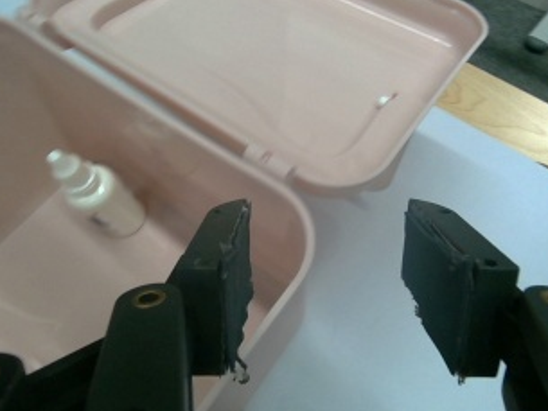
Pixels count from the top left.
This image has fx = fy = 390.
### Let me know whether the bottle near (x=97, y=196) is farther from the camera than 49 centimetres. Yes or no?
No

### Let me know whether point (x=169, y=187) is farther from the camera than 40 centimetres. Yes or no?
No

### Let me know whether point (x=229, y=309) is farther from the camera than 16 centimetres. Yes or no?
No

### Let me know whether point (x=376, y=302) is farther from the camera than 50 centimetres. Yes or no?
No

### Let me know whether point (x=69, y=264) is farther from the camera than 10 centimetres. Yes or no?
Yes

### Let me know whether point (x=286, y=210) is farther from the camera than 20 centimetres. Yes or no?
No

